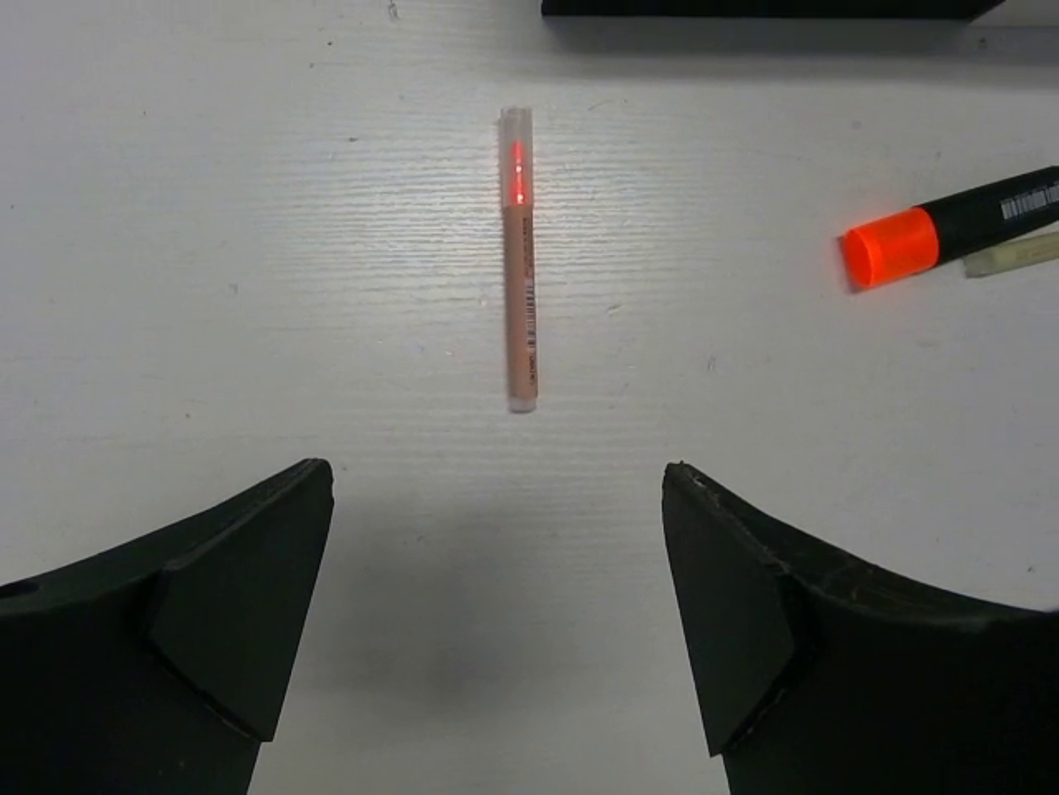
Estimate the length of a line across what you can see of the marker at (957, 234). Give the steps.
Actual size ≈ 2.6 cm
Endpoints: (945, 198), (965, 256)
Apparent size = √((965 − 945)² + (256 − 198)²) = 61 px
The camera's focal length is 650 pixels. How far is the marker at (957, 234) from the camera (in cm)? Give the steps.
Depth = focal length × actual size / apparent size = 650 × 2.6 / 61 = 27.7 cm
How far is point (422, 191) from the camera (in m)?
0.258
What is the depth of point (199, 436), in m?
0.254
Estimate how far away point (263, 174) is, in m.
0.251
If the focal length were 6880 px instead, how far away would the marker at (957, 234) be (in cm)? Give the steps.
Depth = focal length × actual size / apparent size = 6880 × 2.6 / 61 = 293.2 cm
